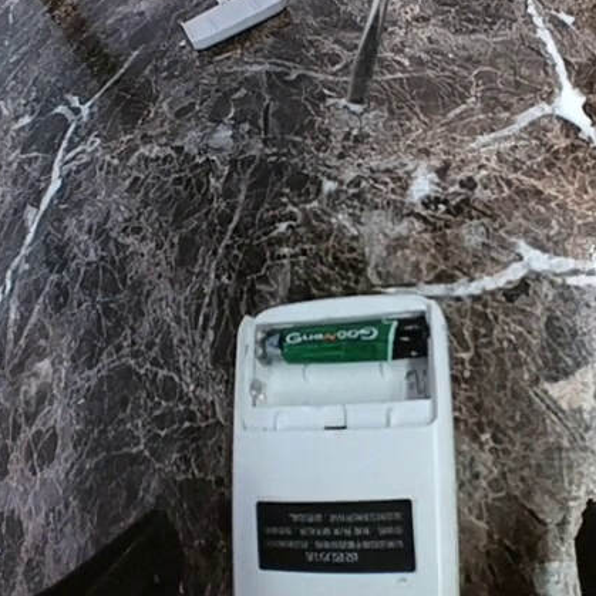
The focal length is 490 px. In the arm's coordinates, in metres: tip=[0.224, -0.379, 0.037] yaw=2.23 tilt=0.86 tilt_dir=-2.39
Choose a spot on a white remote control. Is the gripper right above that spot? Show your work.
White remote control: pixel (346, 478)
Going straight down, the gripper lands at: (384, 536)
Offset right in the image ≈ -0.009 m
Offset up in the image ≈ 0.013 m
Image right, in the arm's axes = (cos(yaw), sin(yaw)) = (cos(2.23), sin(2.23)) = (-0.612, 0.790)
Image up, in the arm's axes = (-sin(yaw), cos(yaw)) = (-0.790, -0.612)
Move = offset right × image right + offset up × image up = -0.009 × (-0.612, 0.790) + 0.013 × (-0.790, -0.612) = (-0.005, -0.015) m
Target = tip + move = (0.224, -0.379) + (-0.005, -0.015) = (0.219, -0.394) m
Length of the move = √((-0.005)² + (-0.015)²) = 0.016 m
Lined up (within 0.02 m)? 0.016 < 0.02, so yes
